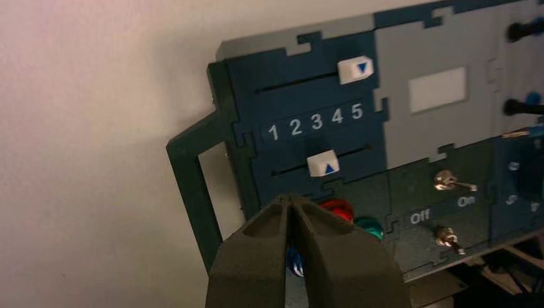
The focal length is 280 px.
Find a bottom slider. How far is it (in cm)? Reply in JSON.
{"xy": [323, 163], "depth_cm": 17.6}
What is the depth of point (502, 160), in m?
0.23
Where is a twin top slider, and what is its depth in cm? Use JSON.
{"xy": [355, 68], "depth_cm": 16.5}
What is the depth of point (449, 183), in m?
0.22
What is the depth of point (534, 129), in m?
0.21
